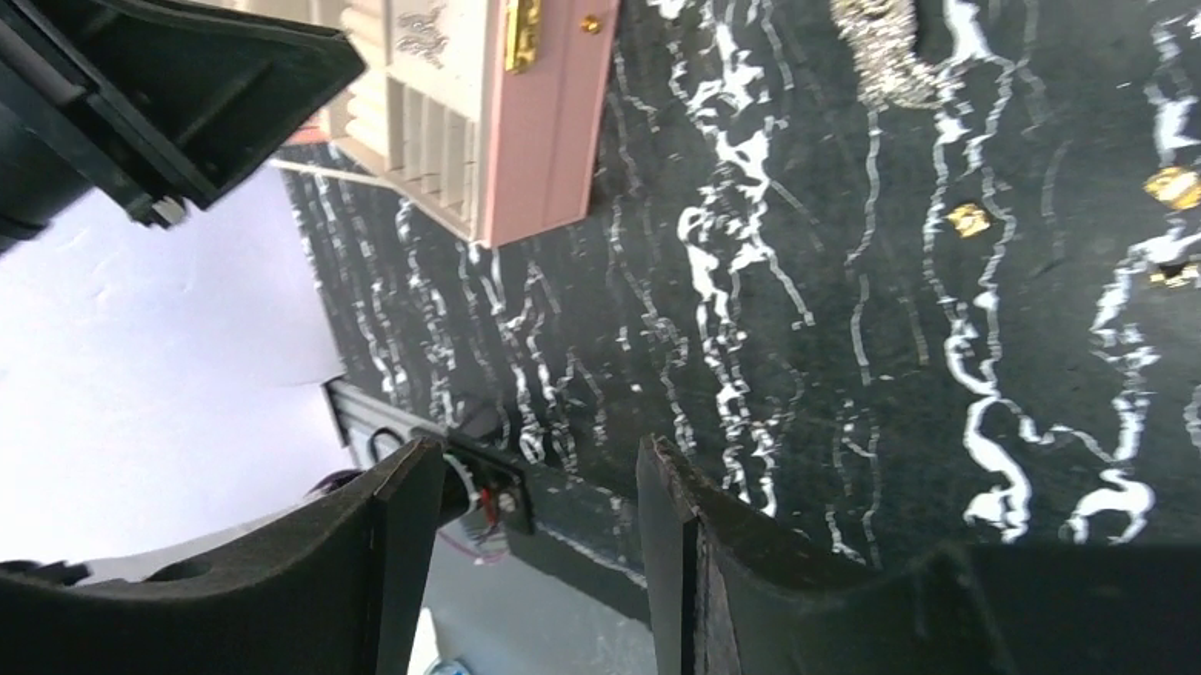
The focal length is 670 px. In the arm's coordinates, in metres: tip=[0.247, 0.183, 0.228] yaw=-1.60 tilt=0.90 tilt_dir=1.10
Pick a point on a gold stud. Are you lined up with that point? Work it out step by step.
Gold stud: at (1178, 188)
Going straight down, the gripper lands at: (935, 239)
Gap right in the image: about 0.068 m
Gap up in the image: about 0.035 m
Image right, in the arm's axes = (cos(yaw), sin(yaw)) = (cos(-1.60), sin(-1.60)) = (-0.029, -1.000)
Image up, in the arm's axes = (-sin(yaw), cos(yaw)) = (1.000, -0.029)
Move = gap right * image right + gap up * image up = 0.068 * (-0.029, -1.000) + 0.035 * (1.000, -0.029) = (0.033, -0.069) m
New position = tip + move = (0.247, 0.183) + (0.033, -0.069) = (0.280, 0.114) m
Distance to move = sqrt(0.033^2 + (-0.069)^2) = 0.076 m
Lined up (within 0.02 m)? 0.076 >= 0.02, so no
